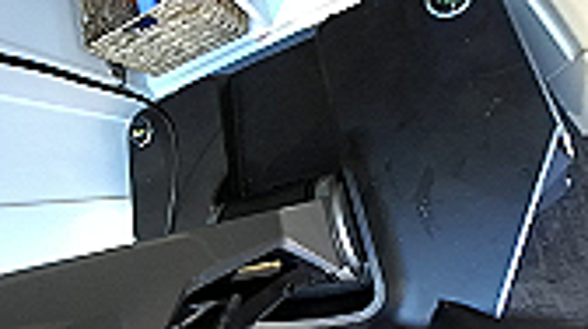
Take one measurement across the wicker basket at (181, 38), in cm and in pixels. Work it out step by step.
Actual size ~ 32.6 cm
Edge pixels: (85, 38), (236, 38)
Apparent size = 236 - 85 = 151 px
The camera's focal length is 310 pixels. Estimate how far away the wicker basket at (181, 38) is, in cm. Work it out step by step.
Depth = focal length * actual size / apparent size = 310 * 32.6 / 151 = 66.9 cm
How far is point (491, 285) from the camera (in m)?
0.325
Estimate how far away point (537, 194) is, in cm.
32.1
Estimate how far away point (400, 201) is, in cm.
37.6
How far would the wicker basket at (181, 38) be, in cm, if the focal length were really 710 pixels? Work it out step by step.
Depth = focal length * actual size / apparent size = 710 * 32.6 / 151 = 153.3 cm
